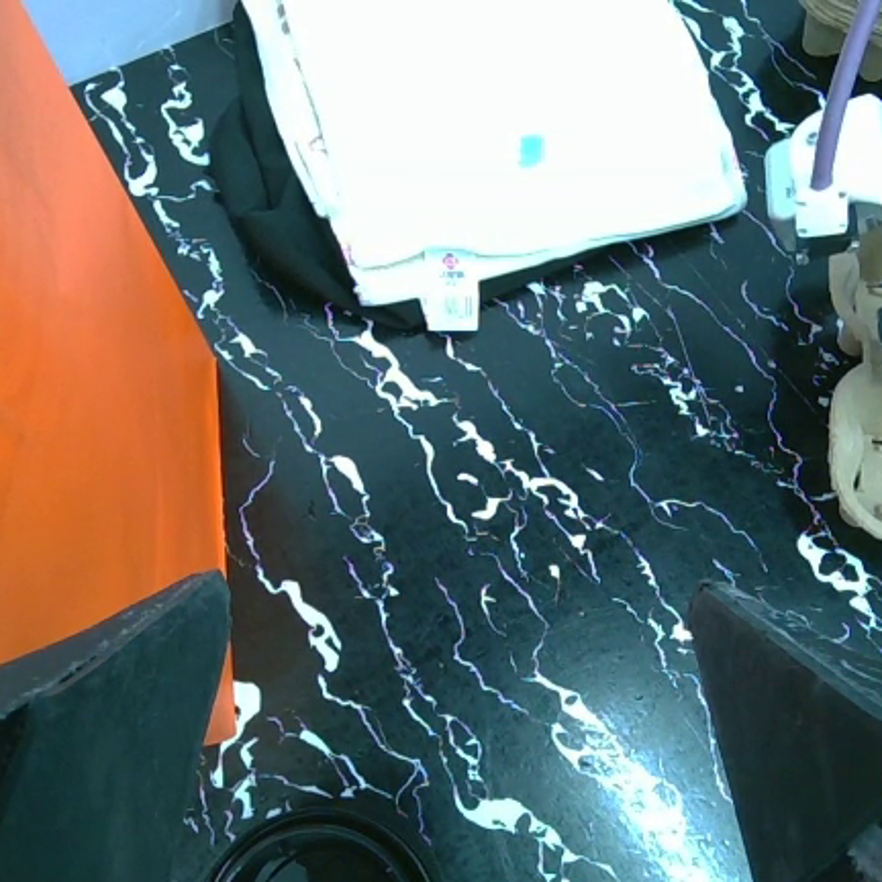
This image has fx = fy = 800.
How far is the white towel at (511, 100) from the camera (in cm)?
49.4
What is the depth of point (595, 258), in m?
0.486
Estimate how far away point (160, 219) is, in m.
0.486
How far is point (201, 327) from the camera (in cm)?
45.9
